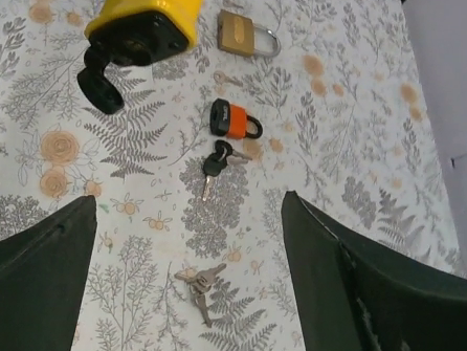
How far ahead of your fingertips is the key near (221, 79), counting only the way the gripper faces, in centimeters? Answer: approx. 35.5 centimeters
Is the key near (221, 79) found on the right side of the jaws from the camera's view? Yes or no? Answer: yes
